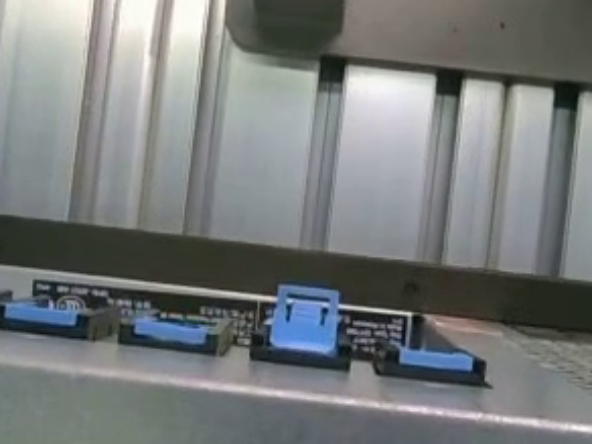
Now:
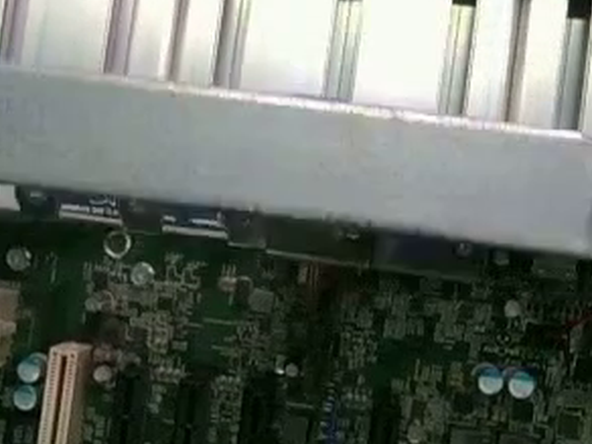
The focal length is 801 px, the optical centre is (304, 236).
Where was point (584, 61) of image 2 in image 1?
[571, 159]
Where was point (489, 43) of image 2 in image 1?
[474, 141]
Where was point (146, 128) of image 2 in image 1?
[128, 426]
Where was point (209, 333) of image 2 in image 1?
out of view
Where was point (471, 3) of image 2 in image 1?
[454, 94]
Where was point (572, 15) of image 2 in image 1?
[558, 106]
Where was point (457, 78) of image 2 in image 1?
[440, 178]
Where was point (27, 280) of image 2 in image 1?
out of view
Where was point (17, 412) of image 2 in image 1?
out of view
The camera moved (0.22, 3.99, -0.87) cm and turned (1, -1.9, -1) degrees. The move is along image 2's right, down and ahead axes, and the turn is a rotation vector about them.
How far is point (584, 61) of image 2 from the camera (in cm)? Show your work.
Match in image 1: (571, 159)
Lens distortion: small
Without the rotation = (571, 159) rotated by (-1, 1.9, 1) degrees = (602, 177)
Shift in y = 177 − 61 = 116 px
Pixels from centre = 177 − 236 = -59 px
Depth = (focal length × move down − pixels from centre × move ahead) / shift = (801 × 3.99 − (-59) × (-0.87)) / 116 = (3195.99 − 51.33) / 116 = 3144.66 / 116 = 27.1 cm
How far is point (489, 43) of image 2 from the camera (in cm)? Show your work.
Match in image 1: (474, 141)
Lens distortion: small
Without the rotation = (474, 141) rotated by (-1, 1.9, 1) degrees = (503, 158)
Shift in y = 158 − 43 = 115 px
Pixels from centre = 158 − 236 = -78 px
Depth = (focal length × move down − pixels from centre × move ahead) / shift = (801 × 3.99 − (-78) × (-0.87)) / 115 = (3195.99 − 67.86) / 115 = 3128.13 / 115 = 27.2 cm
